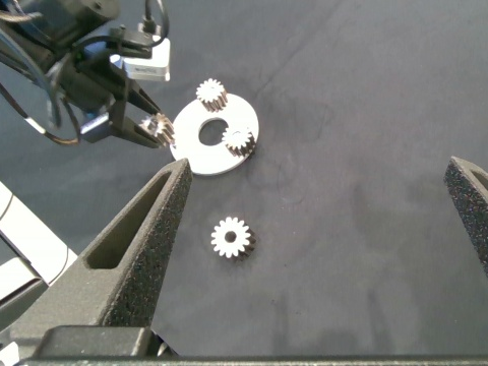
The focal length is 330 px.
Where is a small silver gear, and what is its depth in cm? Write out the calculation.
Location: (212, 93)
Opposite edges: (203, 82), (223, 108)
Span in pixels = sqrt((223 - 203)^2 + (108 - 82)^2) = 33 px
Real span: about 4.9 cm
Distance from the camera = focal length * real span / span in pixels = 330 * 4.9 / 33 = 49.0 cm
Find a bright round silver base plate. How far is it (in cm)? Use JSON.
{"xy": [212, 161], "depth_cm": 47.6}
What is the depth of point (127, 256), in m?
0.079
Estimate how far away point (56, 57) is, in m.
0.297
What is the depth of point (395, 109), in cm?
47.6
